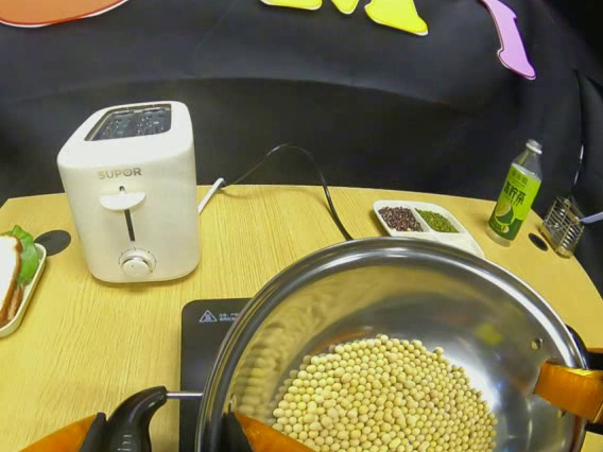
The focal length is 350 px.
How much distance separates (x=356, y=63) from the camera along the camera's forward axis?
550mm

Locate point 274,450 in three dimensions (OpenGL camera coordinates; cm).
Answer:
(-0.2, -9.0, -9.8)

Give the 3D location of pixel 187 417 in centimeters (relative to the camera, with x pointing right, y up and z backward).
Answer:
(-6.2, -13.4, -16.9)

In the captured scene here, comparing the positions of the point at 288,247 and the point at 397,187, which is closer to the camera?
the point at 288,247

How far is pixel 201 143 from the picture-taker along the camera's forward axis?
0.546m

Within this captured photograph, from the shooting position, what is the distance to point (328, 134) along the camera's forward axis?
61.1 cm

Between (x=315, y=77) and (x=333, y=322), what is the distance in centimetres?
48.6

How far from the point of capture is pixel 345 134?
621 millimetres

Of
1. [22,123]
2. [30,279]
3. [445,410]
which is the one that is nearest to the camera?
[445,410]

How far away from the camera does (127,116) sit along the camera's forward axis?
1.071ft

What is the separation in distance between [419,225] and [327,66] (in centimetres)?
32.8

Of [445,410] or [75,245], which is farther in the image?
[75,245]

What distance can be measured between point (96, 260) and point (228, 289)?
5.40 inches

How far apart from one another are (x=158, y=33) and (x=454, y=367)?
592mm

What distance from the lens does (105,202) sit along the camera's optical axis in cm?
23.7

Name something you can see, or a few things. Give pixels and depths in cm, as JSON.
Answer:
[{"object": "steel pot", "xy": [401, 316], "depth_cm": 24.4}, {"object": "soybeans", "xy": [385, 412], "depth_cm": 18.9}, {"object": "white toaster", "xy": [132, 191], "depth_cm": 24.5}]

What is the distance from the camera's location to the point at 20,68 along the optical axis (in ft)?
1.142

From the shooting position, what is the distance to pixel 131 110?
35.0cm
